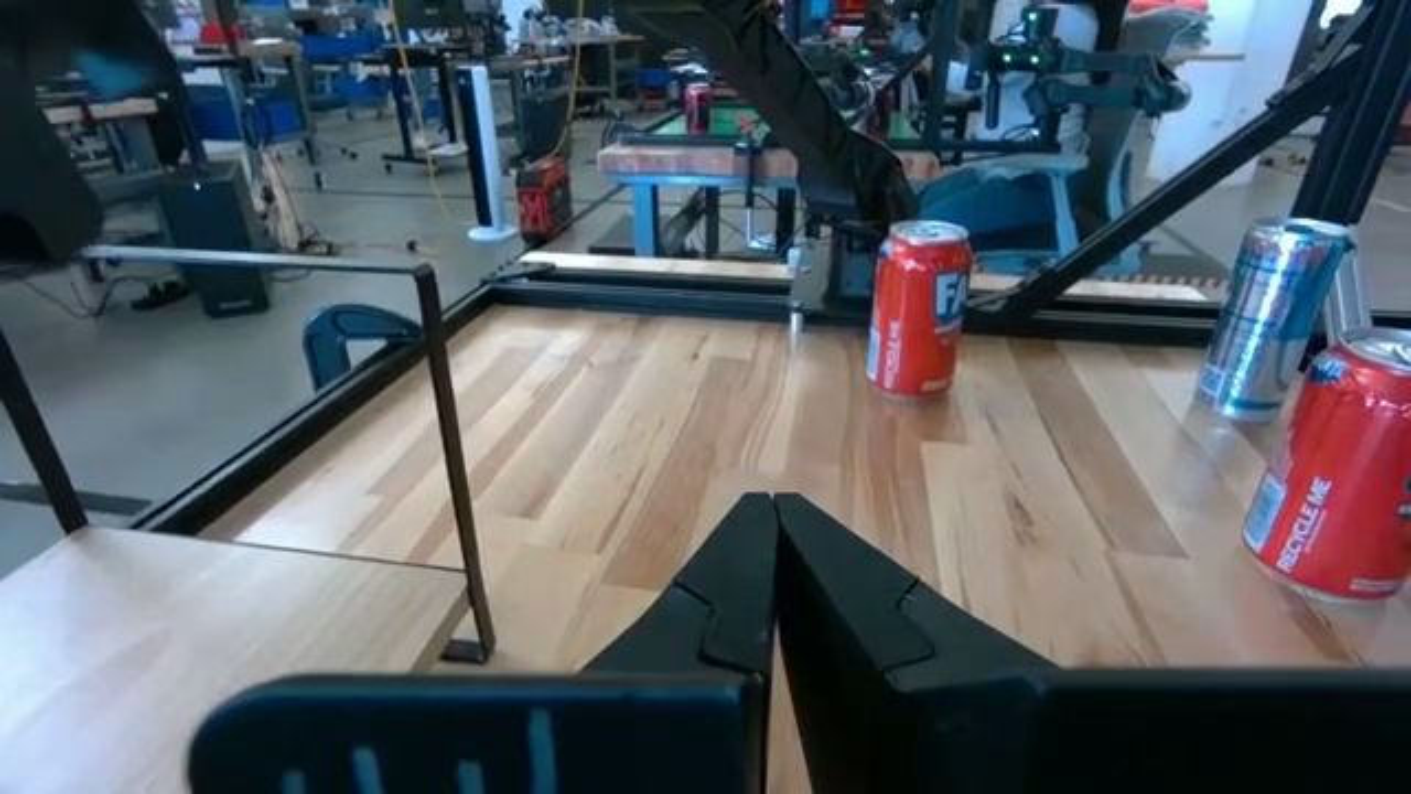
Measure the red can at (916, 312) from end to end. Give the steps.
Actual span ≈ 12.6 cm
Edge pixels: (902, 393), (932, 221)
Span in pixels = √((932 - 902)² + (393 - 221)²) = 175 px
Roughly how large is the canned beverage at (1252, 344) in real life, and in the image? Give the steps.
Actual span ≈ 13.7 cm
Edge pixels: (1222, 414), (1308, 221)
Span in pixels = √((1308 - 1222)² + (414 - 221)²) = 211 px
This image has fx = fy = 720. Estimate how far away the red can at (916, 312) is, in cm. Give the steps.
Depth = focal length · actual span / span in pixels = 720 · 12.6 / 175 = 51.8 cm
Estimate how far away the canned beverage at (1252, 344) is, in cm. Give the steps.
Depth = focal length · actual span / span in pixels = 720 · 13.7 / 211 = 46.7 cm
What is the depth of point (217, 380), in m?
2.550
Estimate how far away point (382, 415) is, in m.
0.527
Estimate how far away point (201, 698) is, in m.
0.247
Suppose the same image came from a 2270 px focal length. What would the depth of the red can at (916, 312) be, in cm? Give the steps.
Depth = focal length · actual span / span in pixels = 2270 · 12.6 / 175 = 163.4 cm
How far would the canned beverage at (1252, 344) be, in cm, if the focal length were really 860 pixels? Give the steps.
Depth = focal length · actual span / span in pixels = 860 · 13.7 / 211 = 55.8 cm
